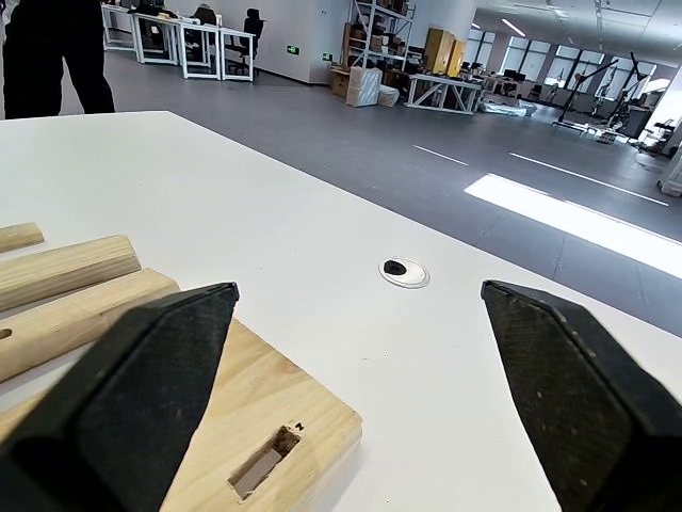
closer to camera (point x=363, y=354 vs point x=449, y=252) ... point x=363, y=354
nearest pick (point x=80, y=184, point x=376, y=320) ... point x=376, y=320
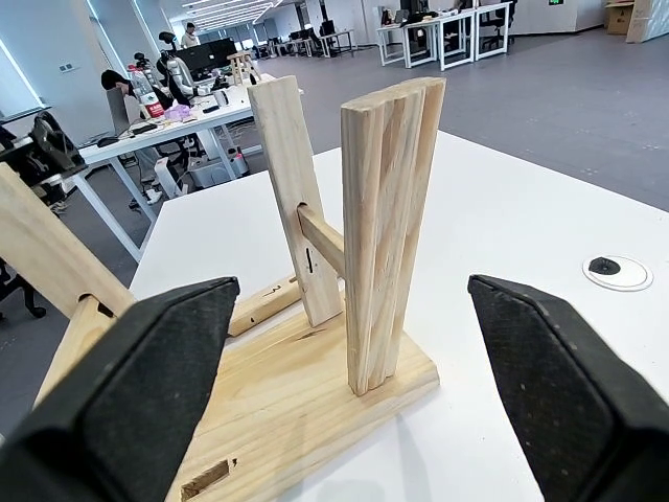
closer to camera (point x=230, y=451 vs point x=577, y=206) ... point x=230, y=451
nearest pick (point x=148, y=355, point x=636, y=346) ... point x=148, y=355
